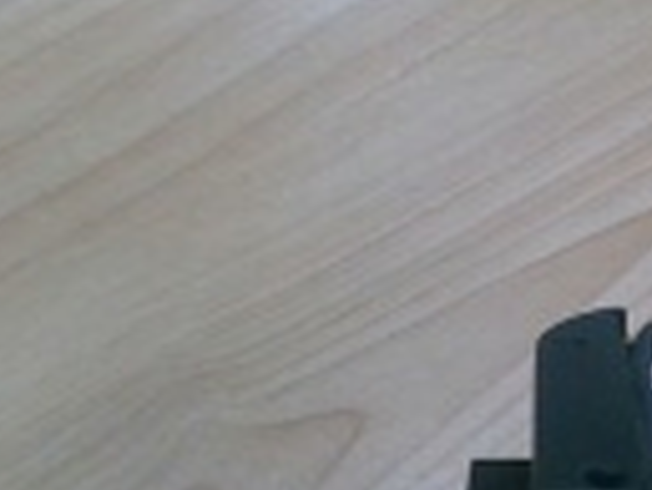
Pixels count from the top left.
**Question:** Can you estimate how far the point at (467, 68) is from the point at (326, 47)? In m, please. Roughly is fine. Leave out the unit.
**Answer:** 0.03

**Question:** Can you measure the point at (235, 285) to the point at (376, 229)? In m, please. Roughly is fine. Leave out the unit.
**Answer:** 0.03

**Question:** Range to the point at (376, 229)? In m, please. Roughly is fine. Leave out the unit.
**Answer:** 0.20

**Question:** How far is the point at (467, 68) from me, looking through this camera? In m, please. Roughly is fine. Leave out the unit.
**Answer:** 0.22

**Question:** Not the pixel distance, the real one: how far is the point at (553, 255) from the point at (361, 149)? In m, please. Roughly is fine. Leave out the unit.
**Answer:** 0.04

**Question:** Camera distance of the point at (361, 149)? In m, please. Roughly is fine. Leave out the unit.
**Answer:** 0.21

**Question:** Where along the depth axis is the point at (553, 255), counting from the camera? In m, please. Roughly is fine. Leave out the unit.
**Answer:** 0.19

